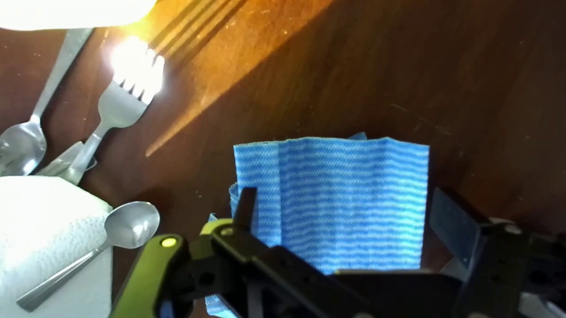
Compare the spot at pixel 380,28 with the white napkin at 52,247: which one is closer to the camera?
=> spot at pixel 380,28
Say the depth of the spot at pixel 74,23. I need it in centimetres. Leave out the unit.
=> 20.5
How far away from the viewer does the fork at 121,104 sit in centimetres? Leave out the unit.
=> 21.8
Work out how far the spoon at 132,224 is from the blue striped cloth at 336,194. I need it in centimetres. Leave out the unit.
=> 14.8
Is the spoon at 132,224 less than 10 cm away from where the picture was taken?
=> no
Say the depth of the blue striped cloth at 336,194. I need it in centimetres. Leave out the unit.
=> 23.0
